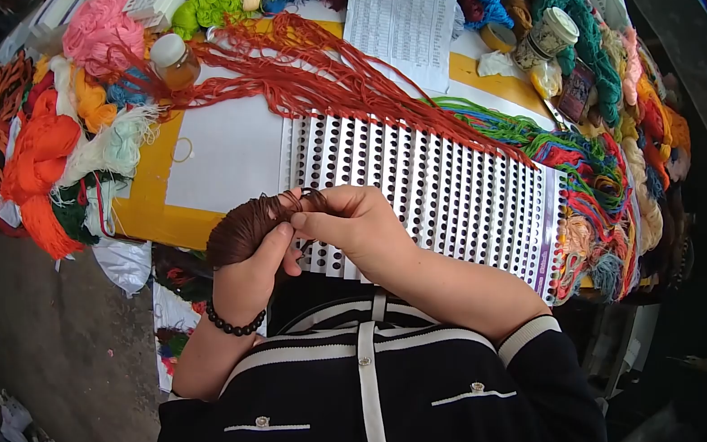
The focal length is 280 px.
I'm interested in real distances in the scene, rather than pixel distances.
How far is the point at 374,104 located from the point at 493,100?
10.42 inches

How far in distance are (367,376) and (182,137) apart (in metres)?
0.460

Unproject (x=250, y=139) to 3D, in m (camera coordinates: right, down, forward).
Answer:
(-0.165, -0.132, 0.417)

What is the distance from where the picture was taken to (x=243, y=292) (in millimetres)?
234

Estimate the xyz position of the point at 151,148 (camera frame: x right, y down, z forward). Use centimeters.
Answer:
(-36.3, -13.4, 39.6)

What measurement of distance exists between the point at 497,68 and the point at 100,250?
124.7cm

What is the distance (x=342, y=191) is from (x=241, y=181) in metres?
0.226

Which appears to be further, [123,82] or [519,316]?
[123,82]

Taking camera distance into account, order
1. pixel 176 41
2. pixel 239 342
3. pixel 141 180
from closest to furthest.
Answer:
pixel 239 342 → pixel 176 41 → pixel 141 180

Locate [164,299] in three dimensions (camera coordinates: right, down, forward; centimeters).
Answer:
(-78.3, 32.9, 94.2)

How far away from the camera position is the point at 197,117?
410mm

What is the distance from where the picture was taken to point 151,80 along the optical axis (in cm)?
38.3

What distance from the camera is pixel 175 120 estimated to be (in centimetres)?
40.9

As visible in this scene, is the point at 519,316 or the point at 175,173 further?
the point at 175,173

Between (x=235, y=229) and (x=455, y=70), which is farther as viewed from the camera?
(x=455, y=70)

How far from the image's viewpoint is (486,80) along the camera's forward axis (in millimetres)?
480

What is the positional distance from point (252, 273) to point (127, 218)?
0.345m

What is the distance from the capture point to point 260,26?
0.442 meters

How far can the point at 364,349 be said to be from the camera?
0.258 metres

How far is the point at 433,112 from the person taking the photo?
438mm

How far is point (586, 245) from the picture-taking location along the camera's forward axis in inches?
16.36

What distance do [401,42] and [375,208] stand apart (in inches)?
15.39

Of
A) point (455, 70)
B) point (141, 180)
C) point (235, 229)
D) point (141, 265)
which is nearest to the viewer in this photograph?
point (235, 229)
